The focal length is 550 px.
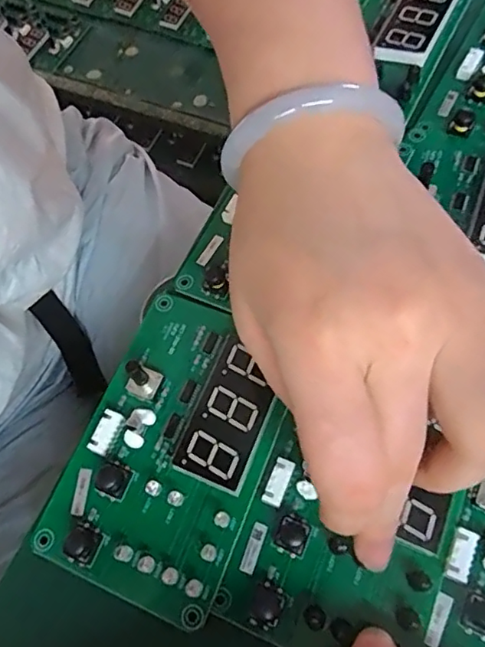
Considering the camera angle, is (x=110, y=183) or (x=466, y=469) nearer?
(x=466, y=469)

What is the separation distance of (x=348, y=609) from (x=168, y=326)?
134mm

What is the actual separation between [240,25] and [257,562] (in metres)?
0.20

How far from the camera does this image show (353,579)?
20.6cm

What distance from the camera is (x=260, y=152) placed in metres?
0.18

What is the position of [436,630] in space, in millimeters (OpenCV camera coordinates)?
(69, 110, 200)

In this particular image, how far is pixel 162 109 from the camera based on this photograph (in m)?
0.75

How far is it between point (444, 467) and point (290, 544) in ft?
0.22

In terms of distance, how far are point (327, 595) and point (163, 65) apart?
776 mm

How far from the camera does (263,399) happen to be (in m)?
0.22

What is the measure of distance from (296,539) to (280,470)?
26 millimetres

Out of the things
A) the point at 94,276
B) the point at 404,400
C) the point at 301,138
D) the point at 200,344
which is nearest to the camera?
the point at 404,400

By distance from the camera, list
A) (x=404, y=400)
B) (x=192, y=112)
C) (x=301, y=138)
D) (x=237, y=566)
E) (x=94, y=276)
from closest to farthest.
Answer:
(x=404, y=400), (x=301, y=138), (x=237, y=566), (x=94, y=276), (x=192, y=112)

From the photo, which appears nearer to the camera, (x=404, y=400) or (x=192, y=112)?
(x=404, y=400)

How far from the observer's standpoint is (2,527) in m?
0.39

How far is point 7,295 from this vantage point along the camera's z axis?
30.9 centimetres

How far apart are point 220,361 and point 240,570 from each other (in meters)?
0.08

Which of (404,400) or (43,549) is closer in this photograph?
(404,400)

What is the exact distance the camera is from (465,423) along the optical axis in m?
0.15

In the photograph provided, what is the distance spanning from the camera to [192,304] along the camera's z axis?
25.4cm

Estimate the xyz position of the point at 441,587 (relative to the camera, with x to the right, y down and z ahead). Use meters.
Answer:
(0.073, 0.097, 0.205)

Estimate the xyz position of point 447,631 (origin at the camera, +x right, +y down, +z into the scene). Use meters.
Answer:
(0.073, 0.110, 0.200)

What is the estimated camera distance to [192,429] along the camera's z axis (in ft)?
0.73
